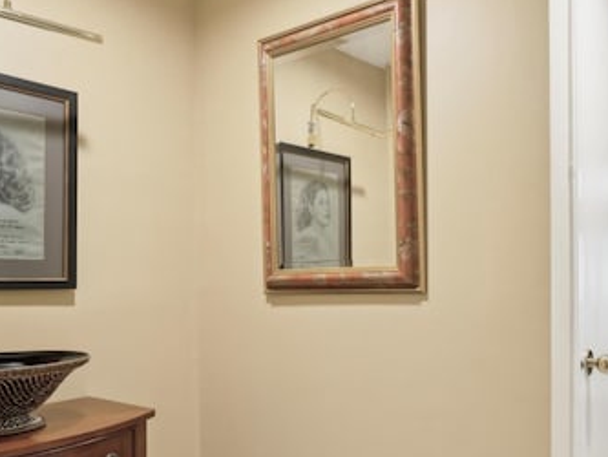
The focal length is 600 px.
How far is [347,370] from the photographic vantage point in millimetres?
1791

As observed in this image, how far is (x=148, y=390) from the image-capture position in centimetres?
212

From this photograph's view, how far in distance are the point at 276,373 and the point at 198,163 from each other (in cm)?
83

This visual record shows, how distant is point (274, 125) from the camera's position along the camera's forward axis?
203 centimetres

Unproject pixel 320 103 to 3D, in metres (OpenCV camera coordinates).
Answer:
(0.06, -0.38, 1.90)

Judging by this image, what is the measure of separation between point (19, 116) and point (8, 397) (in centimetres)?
82

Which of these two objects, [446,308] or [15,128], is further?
[15,128]

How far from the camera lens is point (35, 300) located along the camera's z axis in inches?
74.0

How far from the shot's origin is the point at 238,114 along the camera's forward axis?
218cm

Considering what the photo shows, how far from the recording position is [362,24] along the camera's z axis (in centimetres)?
179

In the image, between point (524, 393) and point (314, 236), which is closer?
point (524, 393)

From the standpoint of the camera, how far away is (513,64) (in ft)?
4.93

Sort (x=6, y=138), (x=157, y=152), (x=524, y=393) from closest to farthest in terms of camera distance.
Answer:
(x=524, y=393) < (x=6, y=138) < (x=157, y=152)

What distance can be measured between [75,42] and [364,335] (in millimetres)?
1258

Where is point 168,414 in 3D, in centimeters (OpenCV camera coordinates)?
(-46, 66, 217)

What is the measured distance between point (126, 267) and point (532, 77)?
1398 mm

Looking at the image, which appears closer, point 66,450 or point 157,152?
point 66,450

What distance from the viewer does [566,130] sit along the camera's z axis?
4.71 ft

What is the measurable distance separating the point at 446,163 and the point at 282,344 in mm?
813

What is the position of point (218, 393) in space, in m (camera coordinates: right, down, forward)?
(-0.30, 0.59, 2.18)

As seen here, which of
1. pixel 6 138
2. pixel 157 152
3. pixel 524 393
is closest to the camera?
pixel 524 393

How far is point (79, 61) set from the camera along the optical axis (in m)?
2.03

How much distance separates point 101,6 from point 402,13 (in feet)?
3.27
